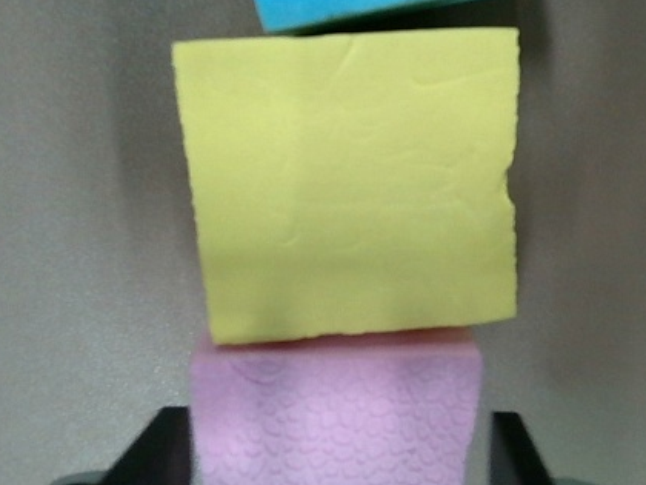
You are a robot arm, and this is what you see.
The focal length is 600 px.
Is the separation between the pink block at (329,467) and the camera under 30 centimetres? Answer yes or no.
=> yes
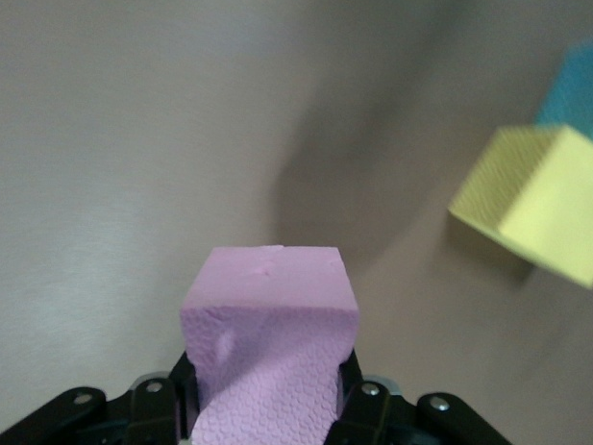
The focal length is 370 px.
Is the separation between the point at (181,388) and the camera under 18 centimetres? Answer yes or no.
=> yes
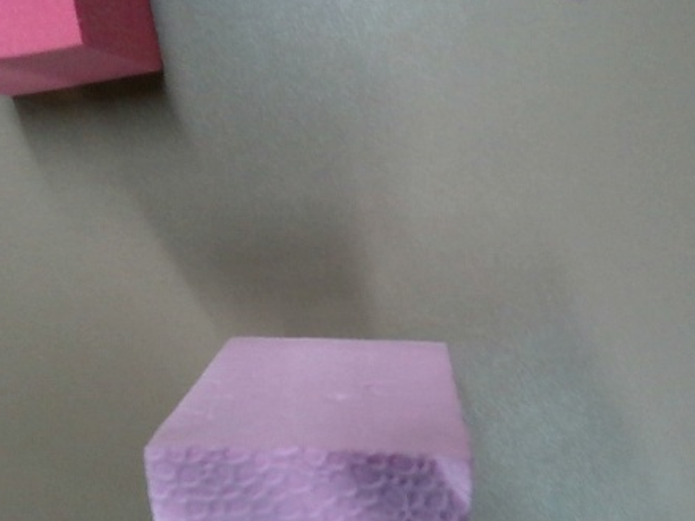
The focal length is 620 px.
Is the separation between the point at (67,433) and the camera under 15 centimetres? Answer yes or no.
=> no
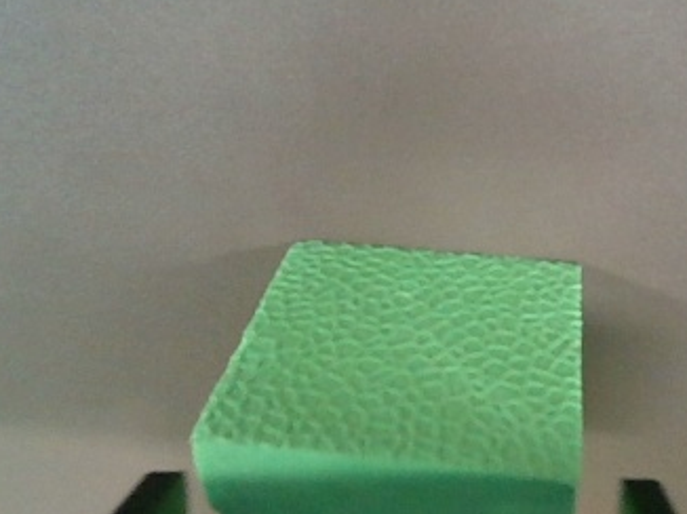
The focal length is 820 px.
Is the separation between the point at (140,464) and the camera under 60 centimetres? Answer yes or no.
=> yes
